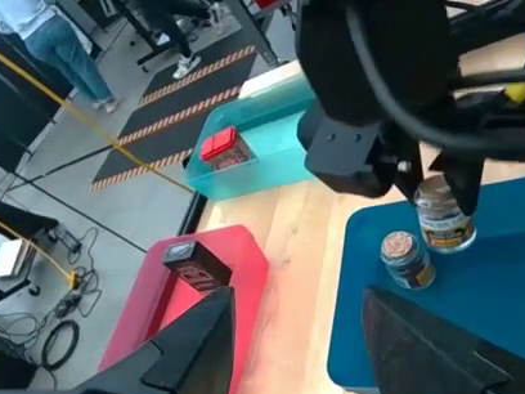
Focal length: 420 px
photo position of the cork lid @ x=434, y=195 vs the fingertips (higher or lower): Higher.
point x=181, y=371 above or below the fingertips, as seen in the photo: Below.
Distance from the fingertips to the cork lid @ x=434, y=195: 24.5 centimeters.
